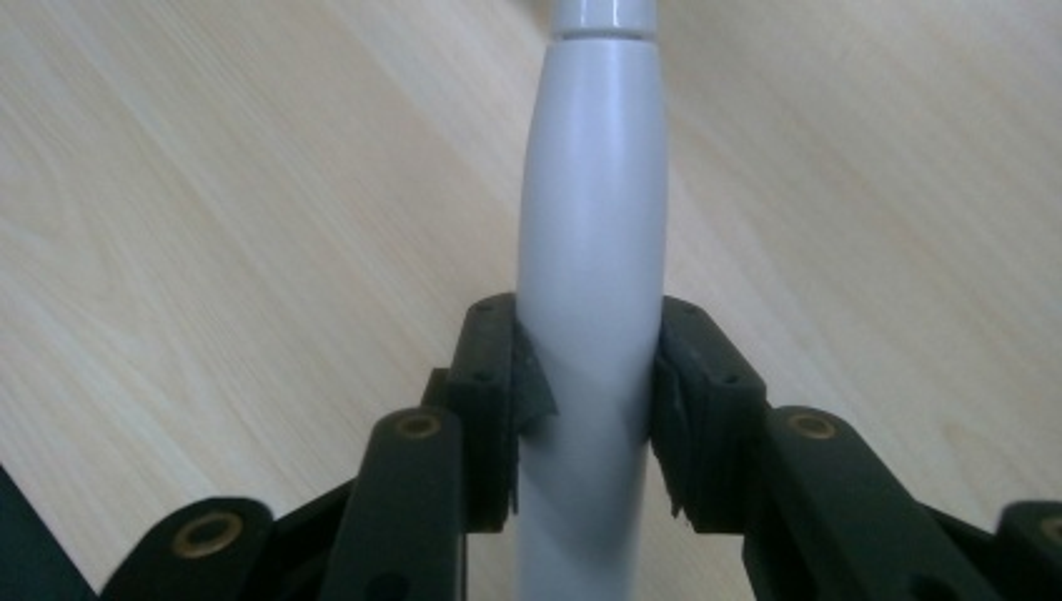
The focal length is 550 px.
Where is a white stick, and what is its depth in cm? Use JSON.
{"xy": [594, 176], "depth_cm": 8.5}
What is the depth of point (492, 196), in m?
0.20
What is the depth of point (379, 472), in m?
0.06
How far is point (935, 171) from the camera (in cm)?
20.2
